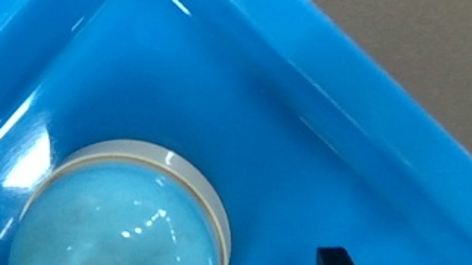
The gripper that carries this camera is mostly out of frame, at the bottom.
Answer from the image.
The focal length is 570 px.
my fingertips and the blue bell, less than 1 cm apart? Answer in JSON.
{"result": false}
